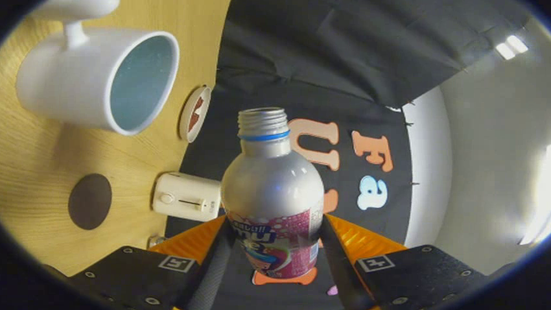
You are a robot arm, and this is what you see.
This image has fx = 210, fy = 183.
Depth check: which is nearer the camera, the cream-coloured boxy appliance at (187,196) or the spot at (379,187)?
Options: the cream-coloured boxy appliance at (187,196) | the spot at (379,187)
the cream-coloured boxy appliance at (187,196)
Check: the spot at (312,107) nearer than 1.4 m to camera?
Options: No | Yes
Yes
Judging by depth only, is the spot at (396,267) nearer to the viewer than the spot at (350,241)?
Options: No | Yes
Yes
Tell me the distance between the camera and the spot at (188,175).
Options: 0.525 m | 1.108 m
0.525 m
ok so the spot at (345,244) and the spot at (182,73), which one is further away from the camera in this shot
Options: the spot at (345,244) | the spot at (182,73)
the spot at (182,73)
